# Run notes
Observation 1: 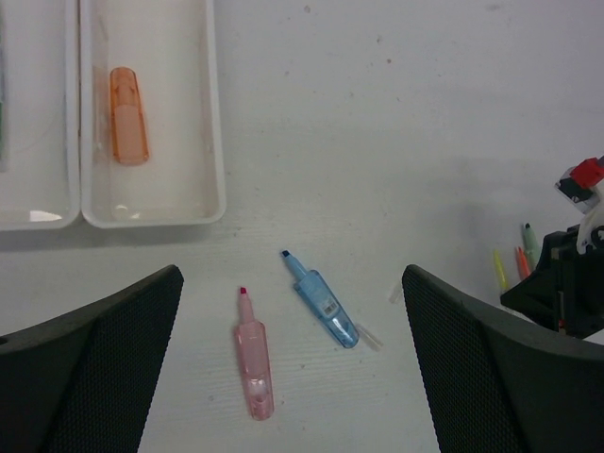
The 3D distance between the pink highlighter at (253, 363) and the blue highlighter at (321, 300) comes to three inches.
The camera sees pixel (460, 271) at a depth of seventeen inches.
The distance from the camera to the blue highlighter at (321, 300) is fourteen inches.
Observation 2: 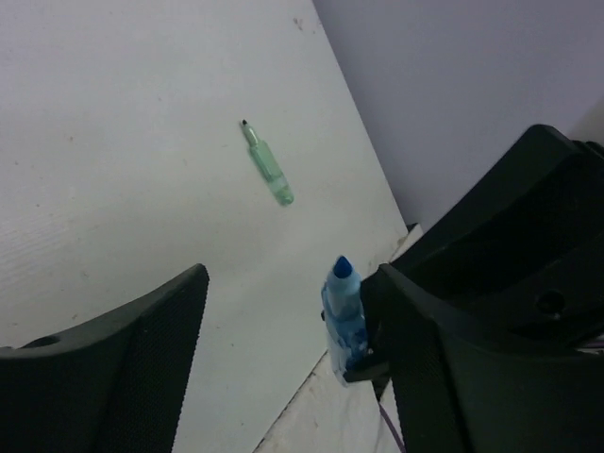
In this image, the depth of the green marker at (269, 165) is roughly seventeen inches.
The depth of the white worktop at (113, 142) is twelve inches.
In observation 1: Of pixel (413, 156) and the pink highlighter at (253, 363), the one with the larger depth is pixel (413, 156).
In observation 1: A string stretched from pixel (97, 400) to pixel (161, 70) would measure thirteen inches.
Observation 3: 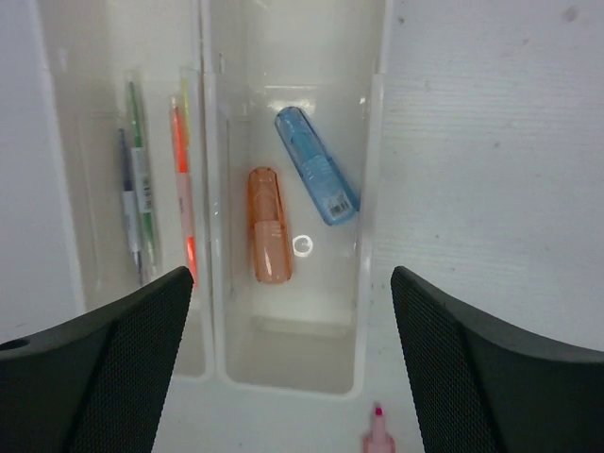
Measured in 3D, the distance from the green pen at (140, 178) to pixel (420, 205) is eight inches.
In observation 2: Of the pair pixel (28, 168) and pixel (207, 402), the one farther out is pixel (207, 402).
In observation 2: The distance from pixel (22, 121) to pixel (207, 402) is ten inches.
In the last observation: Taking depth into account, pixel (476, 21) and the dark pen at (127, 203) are eleven inches apart.
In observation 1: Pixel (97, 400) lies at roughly four inches from the camera.
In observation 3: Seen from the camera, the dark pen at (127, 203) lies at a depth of eleven inches.
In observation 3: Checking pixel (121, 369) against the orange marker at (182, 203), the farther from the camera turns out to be the orange marker at (182, 203).
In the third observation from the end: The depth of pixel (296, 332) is fourteen inches.
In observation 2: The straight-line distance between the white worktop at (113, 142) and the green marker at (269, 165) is seven inches.
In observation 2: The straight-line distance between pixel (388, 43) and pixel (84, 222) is twenty-five inches.
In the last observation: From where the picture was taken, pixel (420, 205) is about eleven inches away.
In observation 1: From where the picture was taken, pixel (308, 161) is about fifteen inches away.
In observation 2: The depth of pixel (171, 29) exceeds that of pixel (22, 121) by five inches.
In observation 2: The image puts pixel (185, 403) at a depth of twelve inches.
